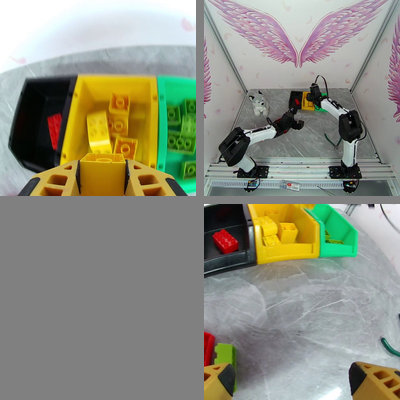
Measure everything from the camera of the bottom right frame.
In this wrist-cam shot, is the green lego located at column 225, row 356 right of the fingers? no
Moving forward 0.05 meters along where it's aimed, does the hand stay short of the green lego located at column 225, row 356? no
